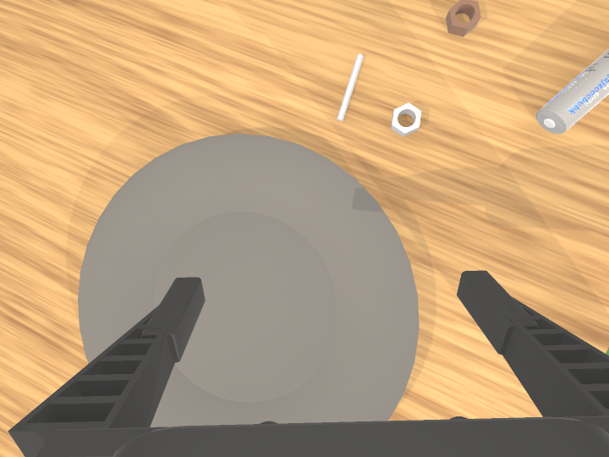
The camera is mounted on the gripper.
Where does the plate at (267, 283) sit laterally compared with the fingertips? Answer in centimeters. Format: JSON Count right as positive.
=> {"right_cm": -3.4}
nearest to the jaws — the battery at (577, 97) or the nut at (412, 112)? Format: JSON
=> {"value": "nut"}
Which way is the nut at (467, 9) from the fingertips, left or right, and how far? Answer in centimeters. Format: JSON Count right as positive.
=> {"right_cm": 8.9}
